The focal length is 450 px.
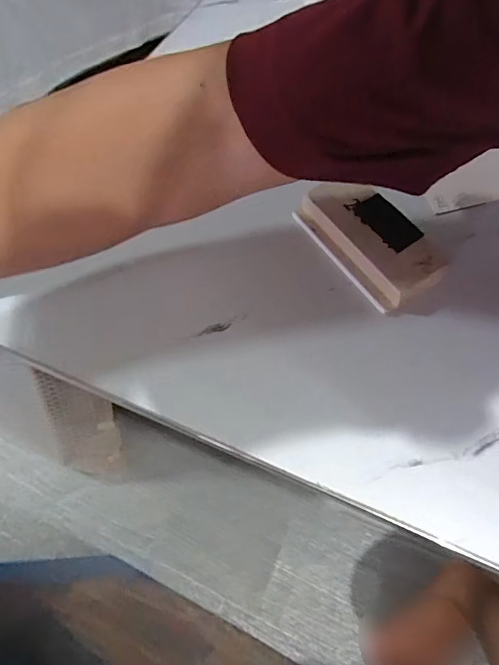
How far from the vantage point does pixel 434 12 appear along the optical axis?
0.17m

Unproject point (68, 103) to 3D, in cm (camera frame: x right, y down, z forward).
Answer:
(-8.4, -10.7, 20.9)

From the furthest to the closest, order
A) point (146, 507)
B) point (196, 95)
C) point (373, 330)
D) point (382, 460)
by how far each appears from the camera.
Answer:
point (146, 507) → point (373, 330) → point (382, 460) → point (196, 95)

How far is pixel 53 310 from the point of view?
0.30 metres

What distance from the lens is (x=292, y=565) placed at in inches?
31.62

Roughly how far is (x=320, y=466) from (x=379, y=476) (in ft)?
0.10

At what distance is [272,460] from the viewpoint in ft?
0.83

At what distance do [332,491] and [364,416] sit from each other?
4.7 centimetres

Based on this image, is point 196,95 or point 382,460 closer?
point 196,95

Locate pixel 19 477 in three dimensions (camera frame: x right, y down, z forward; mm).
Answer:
(-433, 272, 888)

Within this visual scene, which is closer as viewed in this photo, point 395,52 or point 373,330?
point 395,52

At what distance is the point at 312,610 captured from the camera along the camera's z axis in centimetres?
77.4

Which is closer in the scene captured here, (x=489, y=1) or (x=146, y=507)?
(x=489, y=1)

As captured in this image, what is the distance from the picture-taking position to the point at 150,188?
0.23 metres

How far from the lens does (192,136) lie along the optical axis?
0.702 feet

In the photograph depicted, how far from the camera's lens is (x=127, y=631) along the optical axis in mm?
506

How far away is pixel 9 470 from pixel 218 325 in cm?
78.8

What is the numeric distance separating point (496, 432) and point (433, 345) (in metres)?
0.06

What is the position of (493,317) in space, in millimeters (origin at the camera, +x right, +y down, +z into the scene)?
(158, -10, 287)

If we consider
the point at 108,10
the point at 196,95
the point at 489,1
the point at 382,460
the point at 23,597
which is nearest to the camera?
the point at 489,1

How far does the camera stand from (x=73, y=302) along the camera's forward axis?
0.993 ft

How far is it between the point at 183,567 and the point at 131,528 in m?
0.12

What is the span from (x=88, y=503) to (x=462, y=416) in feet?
2.56
